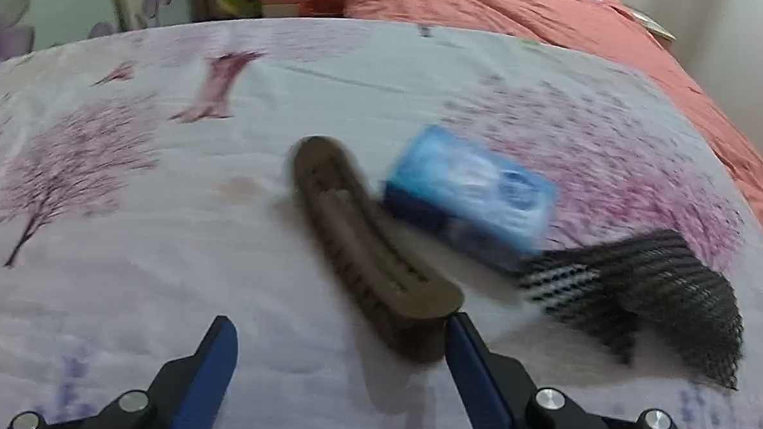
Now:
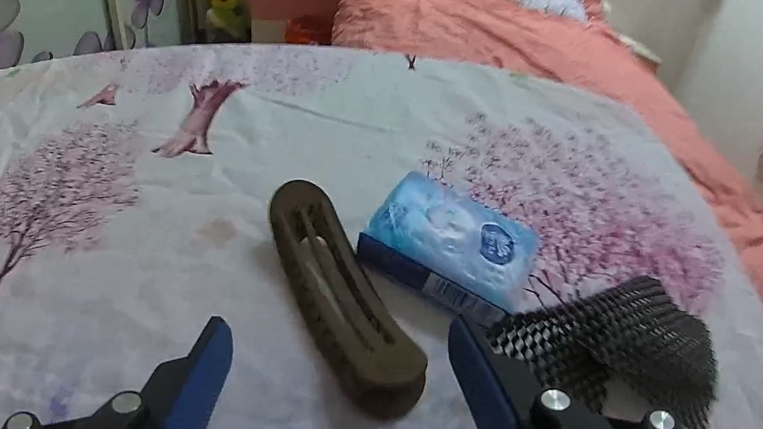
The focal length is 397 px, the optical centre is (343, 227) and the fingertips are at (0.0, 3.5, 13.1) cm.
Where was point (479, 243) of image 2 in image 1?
[502, 191]
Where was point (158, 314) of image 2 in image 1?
[179, 269]
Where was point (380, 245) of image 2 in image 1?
[403, 193]
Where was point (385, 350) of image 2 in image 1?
[419, 289]
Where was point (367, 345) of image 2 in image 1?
[399, 286]
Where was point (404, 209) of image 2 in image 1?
[425, 159]
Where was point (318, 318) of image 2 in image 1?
[346, 264]
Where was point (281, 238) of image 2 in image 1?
[304, 191]
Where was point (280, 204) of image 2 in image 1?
[301, 159]
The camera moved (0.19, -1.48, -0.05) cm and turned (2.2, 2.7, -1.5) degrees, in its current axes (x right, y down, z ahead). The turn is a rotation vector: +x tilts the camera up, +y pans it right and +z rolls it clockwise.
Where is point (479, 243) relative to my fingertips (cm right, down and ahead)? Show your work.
In image 1: (502, 191)
Lens distortion: too large to triangulate
Depth ≈ 16.3 cm
Right of the camera ≈ 5.8 cm
Down from the camera ≈ 0.7 cm
From the fingertips = (right, down, depth) - fingertips = (5.8, 0.7, 16.3) - (0.0, 3.5, 13.1) = (5.8, -2.8, 3.2) cm
Would the fingertips close on that exact spot? no
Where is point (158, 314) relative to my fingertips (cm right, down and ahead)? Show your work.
In image 1: (179, 269)
Lens distortion: too large to triangulate
Depth ≈ 14.9 cm
Right of the camera ≈ -7.7 cm
Down from the camera ≈ 3.6 cm
From the fingertips = (right, down, depth) - fingertips = (-7.7, 3.6, 14.9) - (0.0, 3.5, 13.1) = (-7.7, 0.1, 1.8) cm
Would the fingertips close on that exact spot? no
